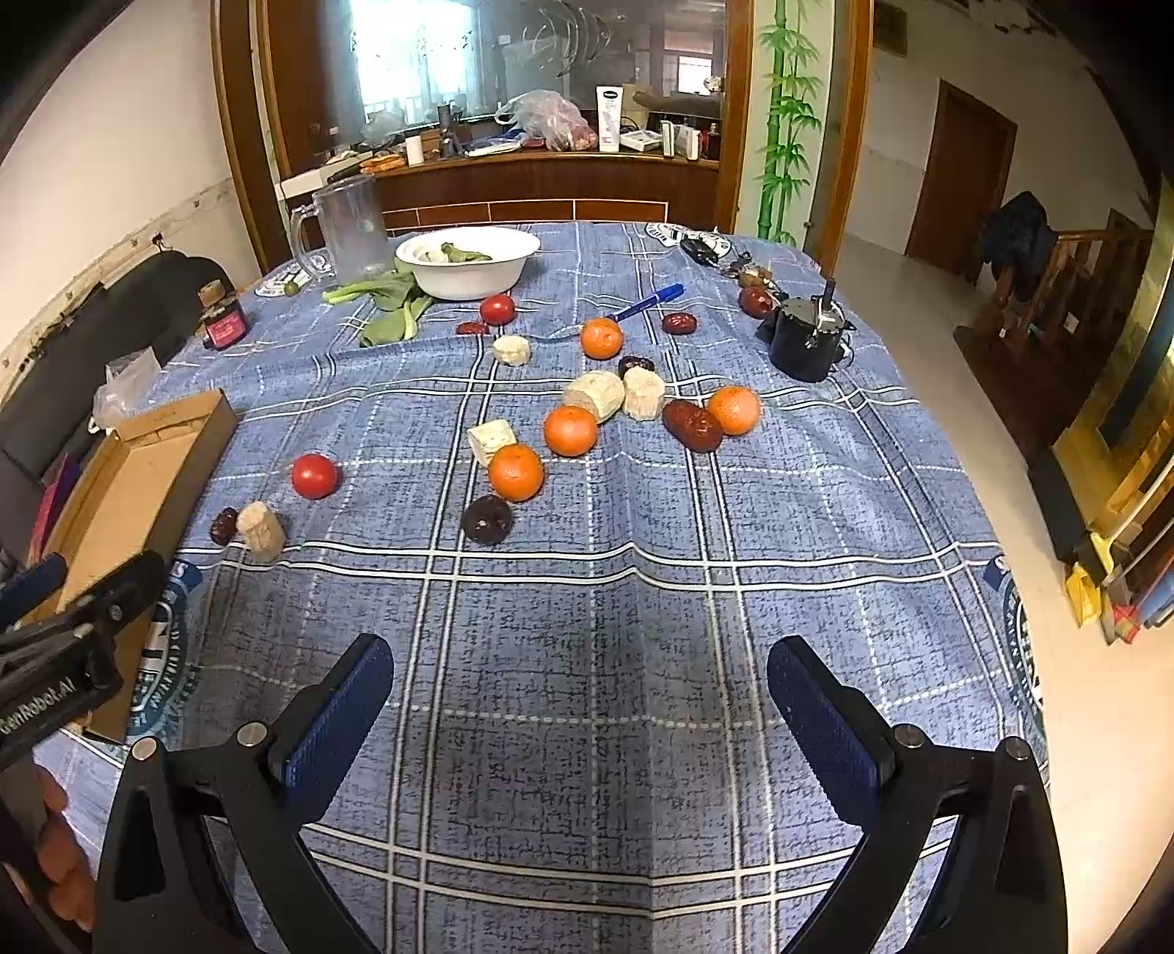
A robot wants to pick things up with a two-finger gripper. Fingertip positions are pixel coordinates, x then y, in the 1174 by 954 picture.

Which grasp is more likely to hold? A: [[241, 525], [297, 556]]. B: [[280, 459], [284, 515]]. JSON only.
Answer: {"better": "A", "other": "finger_hits_object"}

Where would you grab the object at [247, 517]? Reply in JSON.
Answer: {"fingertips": [[242, 564], [292, 514]]}

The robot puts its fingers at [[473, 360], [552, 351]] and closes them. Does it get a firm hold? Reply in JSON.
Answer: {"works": true}

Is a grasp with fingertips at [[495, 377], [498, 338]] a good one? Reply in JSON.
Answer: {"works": false, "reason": "blocked"}

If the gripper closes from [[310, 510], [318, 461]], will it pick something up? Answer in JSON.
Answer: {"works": true}

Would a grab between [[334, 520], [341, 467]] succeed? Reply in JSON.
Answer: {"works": false, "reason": "slips"}

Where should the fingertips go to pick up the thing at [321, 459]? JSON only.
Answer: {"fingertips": [[276, 492], [363, 473]]}

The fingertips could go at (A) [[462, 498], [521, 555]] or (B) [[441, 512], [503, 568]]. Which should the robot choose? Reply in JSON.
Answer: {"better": "A", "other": "slips"}

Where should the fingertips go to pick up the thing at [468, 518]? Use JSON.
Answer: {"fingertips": [[429, 530], [550, 519]]}

